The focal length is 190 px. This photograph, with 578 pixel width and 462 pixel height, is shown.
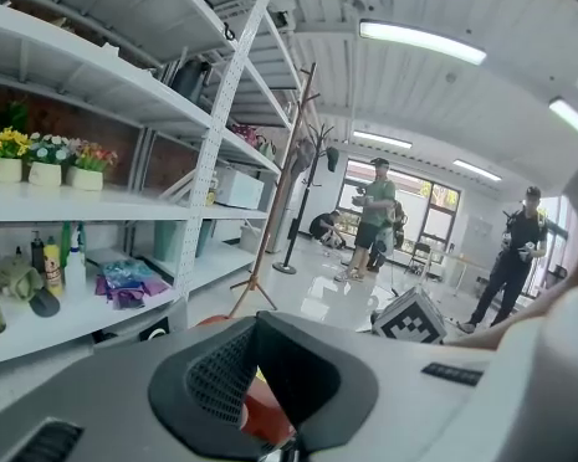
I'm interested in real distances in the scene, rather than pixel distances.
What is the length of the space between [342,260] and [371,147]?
133.72 inches

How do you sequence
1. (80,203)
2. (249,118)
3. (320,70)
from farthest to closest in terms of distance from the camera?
(320,70)
(249,118)
(80,203)

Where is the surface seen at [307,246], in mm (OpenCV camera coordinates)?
(405, 334, 4093)

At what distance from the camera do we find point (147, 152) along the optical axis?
93.2 cm

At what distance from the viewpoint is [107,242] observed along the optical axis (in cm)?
87.0

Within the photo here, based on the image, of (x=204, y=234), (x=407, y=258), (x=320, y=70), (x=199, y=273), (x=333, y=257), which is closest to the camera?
(x=199, y=273)

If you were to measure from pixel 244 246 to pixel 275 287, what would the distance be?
512 millimetres

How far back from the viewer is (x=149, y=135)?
91.2cm

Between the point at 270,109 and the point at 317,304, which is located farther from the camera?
the point at 317,304

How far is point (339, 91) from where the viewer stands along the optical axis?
2800 mm

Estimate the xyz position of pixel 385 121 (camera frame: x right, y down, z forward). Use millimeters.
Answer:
(1866, -2007, 3113)

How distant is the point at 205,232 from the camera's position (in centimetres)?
125.7

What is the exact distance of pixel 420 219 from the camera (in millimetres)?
5125

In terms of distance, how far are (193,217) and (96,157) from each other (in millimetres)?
482

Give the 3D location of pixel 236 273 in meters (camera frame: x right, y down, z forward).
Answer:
(-0.479, 0.405, 1.687)

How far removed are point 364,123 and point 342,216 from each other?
8.143 ft

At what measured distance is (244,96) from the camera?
1168 mm

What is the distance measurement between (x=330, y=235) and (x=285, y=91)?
3.442 metres

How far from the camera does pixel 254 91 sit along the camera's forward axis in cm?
109.1

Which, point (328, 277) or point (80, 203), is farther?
point (328, 277)

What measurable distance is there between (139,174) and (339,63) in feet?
9.483

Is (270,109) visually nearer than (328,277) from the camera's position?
Yes

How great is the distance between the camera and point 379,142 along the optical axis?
448.4 centimetres
